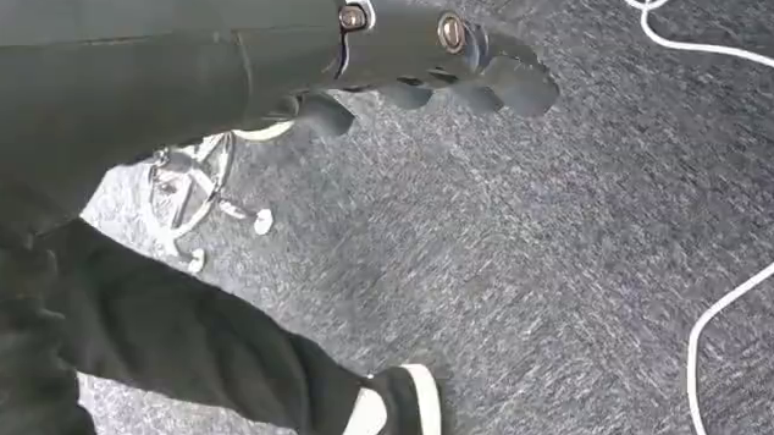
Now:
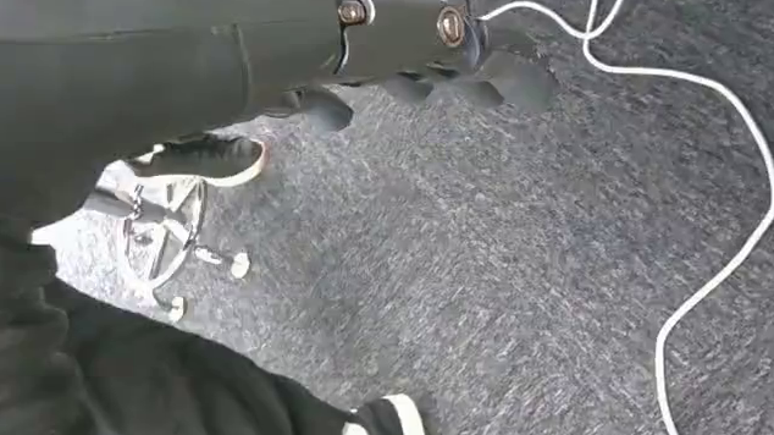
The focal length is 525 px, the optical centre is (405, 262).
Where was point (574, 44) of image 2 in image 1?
[631, 15]
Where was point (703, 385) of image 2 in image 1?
[737, 382]
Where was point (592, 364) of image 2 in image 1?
[620, 351]
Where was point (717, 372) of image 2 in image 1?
[753, 369]
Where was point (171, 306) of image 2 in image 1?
[192, 257]
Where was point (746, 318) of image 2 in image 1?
out of view
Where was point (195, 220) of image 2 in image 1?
[221, 172]
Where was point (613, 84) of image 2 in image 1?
[670, 61]
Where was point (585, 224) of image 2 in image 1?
[626, 206]
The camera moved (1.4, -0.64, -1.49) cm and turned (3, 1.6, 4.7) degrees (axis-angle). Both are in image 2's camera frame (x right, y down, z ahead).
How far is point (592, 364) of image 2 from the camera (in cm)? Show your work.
In image 1: (620, 351)
Lens distortion: small
With the camera's turn undone = (620, 351) rotated by (-3, -1.6, -4.7) degrees = (613, 361)
Disparity in x = 613 - 592 = 21 px
Pixels from centre = 613 - 405 = 208 px
Depth = (focal length * move right - pixels from centre * move ahead) / disparity = (525 * 1.4 - 208 * (-1.49)) / 21 = (735 - (-309.92)) / 21 = 1044.92 / 21 = 49.8 cm
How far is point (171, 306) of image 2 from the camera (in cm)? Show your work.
In image 1: (192, 257)
Lens distortion: small
With the camera's turn undone = (192, 257) rotated by (-3, -1.6, -4.7) degrees = (176, 303)
Disparity in x = 176 - 171 = 5 px, too small to triangulate
Depth: about 82.8 cm
